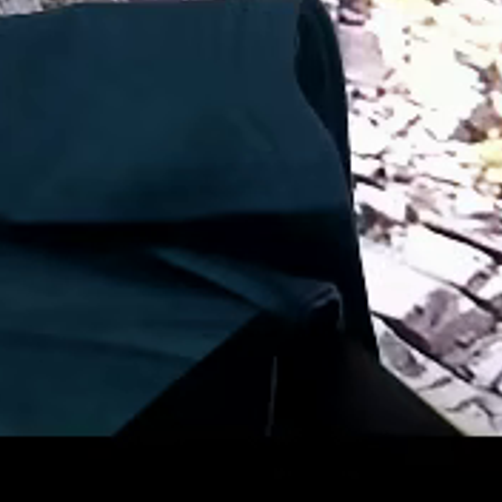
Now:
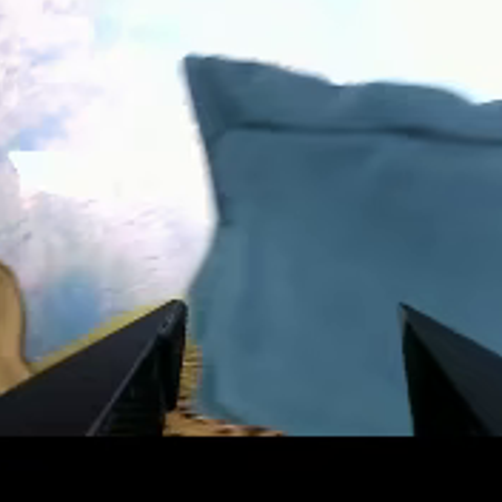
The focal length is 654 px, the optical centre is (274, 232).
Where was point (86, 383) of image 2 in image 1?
on the gripper
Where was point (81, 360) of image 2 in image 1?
on the gripper
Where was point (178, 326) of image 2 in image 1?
on the gripper
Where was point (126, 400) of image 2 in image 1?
on the gripper
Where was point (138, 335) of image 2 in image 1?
on the gripper
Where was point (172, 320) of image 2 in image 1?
on the gripper
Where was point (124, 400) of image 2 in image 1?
on the gripper
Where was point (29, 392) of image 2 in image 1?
on the gripper
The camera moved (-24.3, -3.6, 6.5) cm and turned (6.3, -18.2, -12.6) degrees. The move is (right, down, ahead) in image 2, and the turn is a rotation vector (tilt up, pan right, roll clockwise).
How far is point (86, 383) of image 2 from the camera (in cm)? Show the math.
Same point in image 1: it moves with the camera, so can't triangulate
Depth ≈ 11.7 cm
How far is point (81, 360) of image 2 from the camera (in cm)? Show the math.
Same point in image 1: it moves with the camera, so can't triangulate
Depth ≈ 12.7 cm
